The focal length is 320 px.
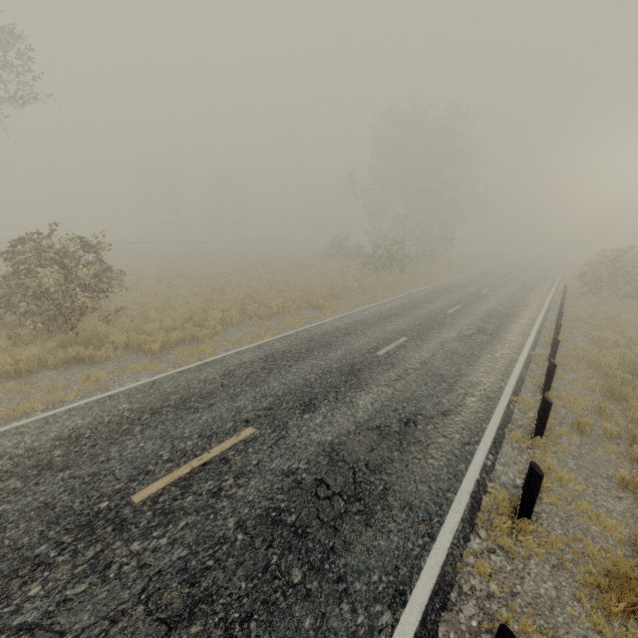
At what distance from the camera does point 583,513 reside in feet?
16.6

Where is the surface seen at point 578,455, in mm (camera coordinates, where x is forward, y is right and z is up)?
(6387, 5199, -2724)

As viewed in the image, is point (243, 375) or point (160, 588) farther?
point (243, 375)

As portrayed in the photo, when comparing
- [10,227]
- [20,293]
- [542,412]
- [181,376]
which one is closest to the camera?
[542,412]

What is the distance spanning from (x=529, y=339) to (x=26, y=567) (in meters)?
15.2

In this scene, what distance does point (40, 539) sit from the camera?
3.93 metres

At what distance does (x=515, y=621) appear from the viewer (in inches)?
141

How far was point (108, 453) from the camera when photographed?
5.43m

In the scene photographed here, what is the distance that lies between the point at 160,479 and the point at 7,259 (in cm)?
981

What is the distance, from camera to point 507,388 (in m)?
8.71

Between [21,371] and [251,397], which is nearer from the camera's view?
[251,397]

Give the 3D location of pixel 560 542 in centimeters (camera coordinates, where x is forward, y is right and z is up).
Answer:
(448, 339, -314)

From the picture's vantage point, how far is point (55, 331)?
10.8 m

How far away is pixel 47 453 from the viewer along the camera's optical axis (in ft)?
17.7

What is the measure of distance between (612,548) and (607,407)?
4680mm

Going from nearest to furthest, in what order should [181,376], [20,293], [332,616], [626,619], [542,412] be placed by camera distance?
[332,616] → [626,619] → [542,412] → [181,376] → [20,293]

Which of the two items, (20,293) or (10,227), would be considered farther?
(10,227)

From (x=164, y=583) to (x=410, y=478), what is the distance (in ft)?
12.1

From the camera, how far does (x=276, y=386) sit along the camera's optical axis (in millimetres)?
7914

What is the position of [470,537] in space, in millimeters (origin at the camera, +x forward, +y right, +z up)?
(4527, 2143, -3105)
